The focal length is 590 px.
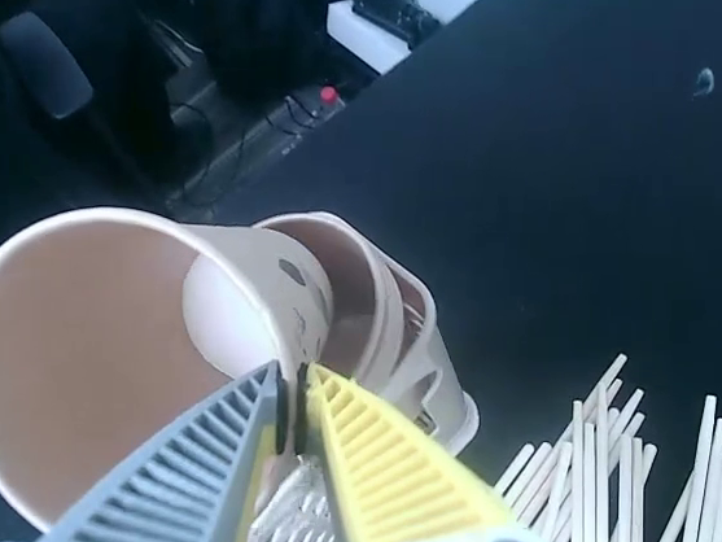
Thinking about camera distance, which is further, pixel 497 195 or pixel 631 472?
pixel 497 195

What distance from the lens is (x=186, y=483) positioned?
8.9 cm

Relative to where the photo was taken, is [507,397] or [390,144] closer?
[507,397]

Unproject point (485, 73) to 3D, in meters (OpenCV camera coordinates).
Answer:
(0.094, -0.150, 0.452)

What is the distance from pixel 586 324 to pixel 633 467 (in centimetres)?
8.2

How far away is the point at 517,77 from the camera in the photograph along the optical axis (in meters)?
0.441

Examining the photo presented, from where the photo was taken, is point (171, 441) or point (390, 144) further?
point (390, 144)

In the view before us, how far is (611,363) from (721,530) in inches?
3.69

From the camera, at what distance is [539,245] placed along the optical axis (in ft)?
1.240

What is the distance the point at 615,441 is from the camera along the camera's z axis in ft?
1.031

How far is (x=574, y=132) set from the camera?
406 mm

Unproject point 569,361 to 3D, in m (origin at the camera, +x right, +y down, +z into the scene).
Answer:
(0.120, 0.052, 0.343)

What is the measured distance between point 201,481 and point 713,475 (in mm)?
295

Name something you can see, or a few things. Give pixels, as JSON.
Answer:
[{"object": "beige basket", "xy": [433, 383]}, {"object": "tilted paper cup", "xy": [77, 344]}]

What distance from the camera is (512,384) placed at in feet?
1.135

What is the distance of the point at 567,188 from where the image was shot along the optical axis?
0.390m

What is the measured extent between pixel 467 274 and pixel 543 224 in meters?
0.058

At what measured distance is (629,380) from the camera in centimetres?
32.9
